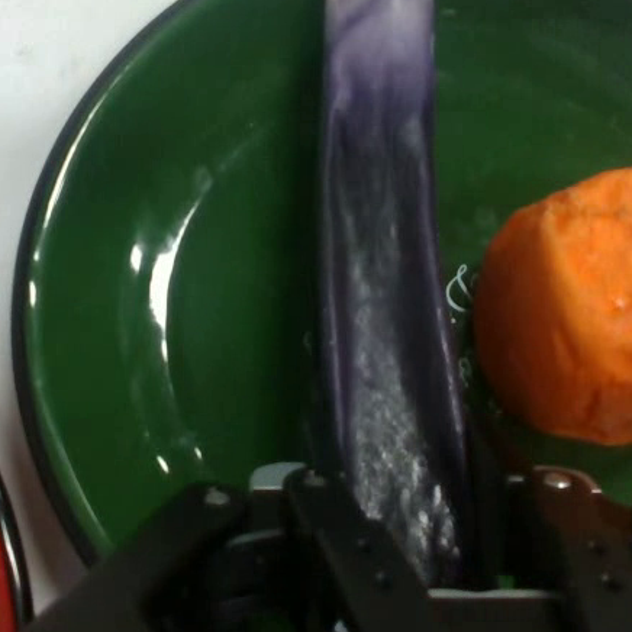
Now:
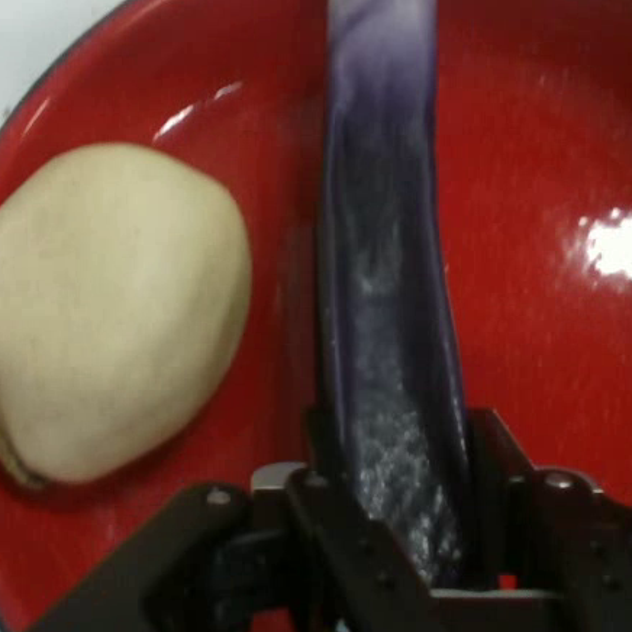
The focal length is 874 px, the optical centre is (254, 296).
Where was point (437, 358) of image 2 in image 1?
moved
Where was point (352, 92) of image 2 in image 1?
moved
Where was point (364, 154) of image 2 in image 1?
moved
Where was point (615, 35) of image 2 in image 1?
out of view
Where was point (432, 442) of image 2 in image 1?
moved
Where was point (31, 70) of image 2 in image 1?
out of view
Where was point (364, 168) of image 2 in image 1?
moved
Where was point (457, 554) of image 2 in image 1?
moved
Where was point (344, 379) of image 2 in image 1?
moved
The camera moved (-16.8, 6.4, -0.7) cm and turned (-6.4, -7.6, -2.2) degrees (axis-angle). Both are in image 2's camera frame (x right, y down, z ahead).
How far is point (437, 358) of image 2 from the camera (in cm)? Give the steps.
Match in image 1: it moved, so can't triangulate
Estimated depth ~ 17.9 cm
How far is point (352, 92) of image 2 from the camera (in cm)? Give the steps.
Match in image 1: it moved, so can't triangulate
Estimated depth ~ 20.1 cm
